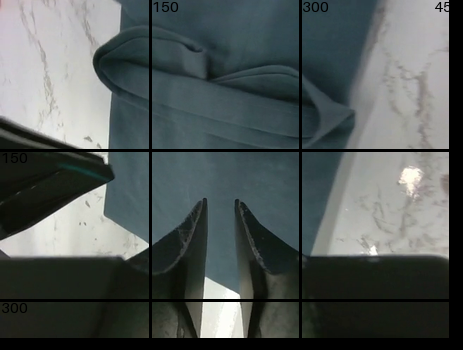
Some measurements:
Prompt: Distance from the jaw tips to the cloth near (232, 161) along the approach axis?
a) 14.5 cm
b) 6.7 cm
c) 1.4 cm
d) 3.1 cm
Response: b

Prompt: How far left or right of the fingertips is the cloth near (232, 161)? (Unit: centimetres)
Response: Right by 0.9 cm

